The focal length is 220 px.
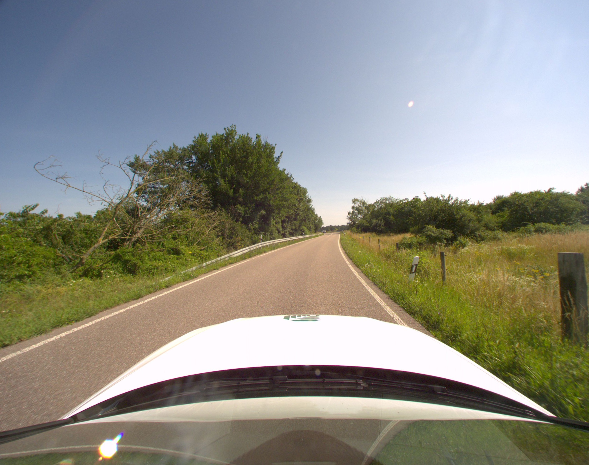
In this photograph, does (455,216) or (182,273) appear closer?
(182,273)

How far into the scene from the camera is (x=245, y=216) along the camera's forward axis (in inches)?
815

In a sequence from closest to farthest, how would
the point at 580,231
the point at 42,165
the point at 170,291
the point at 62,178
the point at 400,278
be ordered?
the point at 170,291 → the point at 400,278 → the point at 42,165 → the point at 62,178 → the point at 580,231

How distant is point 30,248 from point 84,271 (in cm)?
177

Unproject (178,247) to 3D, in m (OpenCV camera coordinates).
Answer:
(-6.25, 0.82, 11.48)

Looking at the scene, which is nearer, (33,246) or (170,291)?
(170,291)

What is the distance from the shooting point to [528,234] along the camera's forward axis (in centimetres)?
1956

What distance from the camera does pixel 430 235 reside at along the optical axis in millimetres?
16603

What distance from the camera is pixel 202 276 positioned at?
7.64 meters

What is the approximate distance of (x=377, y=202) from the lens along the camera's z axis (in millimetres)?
76885

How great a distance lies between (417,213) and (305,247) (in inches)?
550

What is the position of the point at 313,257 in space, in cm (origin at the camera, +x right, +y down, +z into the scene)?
(85, 150, 1267)

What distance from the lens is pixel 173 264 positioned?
9.91 metres

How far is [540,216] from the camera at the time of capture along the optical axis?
1222 inches

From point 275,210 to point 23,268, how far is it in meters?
21.4

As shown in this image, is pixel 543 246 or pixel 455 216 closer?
pixel 543 246

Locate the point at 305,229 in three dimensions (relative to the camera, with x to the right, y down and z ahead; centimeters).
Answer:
(174, -41, 5680)

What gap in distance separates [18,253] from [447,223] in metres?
28.5

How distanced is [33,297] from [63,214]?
20.2 ft

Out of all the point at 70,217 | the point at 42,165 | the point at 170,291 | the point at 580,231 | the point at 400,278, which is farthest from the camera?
the point at 580,231

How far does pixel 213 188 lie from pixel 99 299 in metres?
17.4

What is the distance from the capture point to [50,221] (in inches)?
361

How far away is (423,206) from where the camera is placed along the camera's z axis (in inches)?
938
